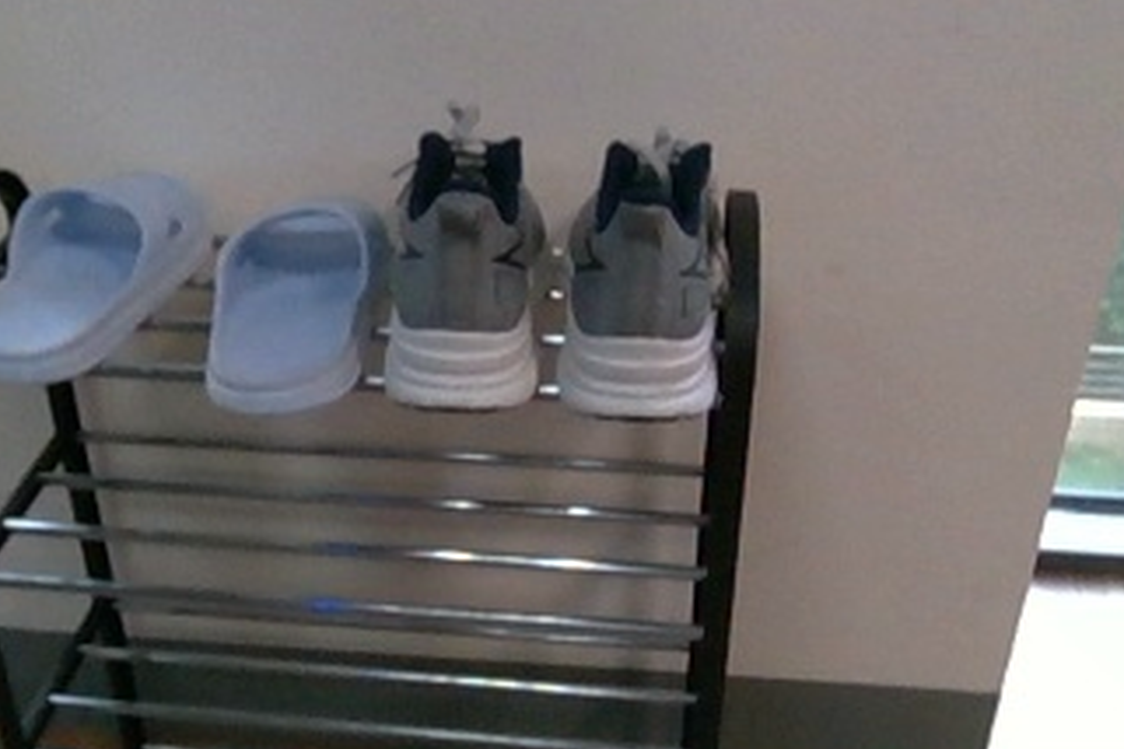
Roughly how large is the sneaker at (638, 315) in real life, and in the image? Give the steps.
Real span ≈ 12.8 cm
Endpoints: (635, 414), (645, 155)
Span in pixels = √((645 − 635)² + (414 − 155)²) = 259 px
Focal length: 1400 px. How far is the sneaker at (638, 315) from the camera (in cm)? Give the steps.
Distance from the camera = focal length × real span ÷ span in pixels = 1400 × 12.8 ÷ 259 = 69.2 cm
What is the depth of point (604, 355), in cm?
69.7
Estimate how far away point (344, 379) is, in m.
0.729
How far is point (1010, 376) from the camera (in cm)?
89.0
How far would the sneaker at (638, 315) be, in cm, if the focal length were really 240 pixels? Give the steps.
Distance from the camera = focal length × real span ÷ span in pixels = 240 × 12.8 ÷ 259 = 11.9 cm
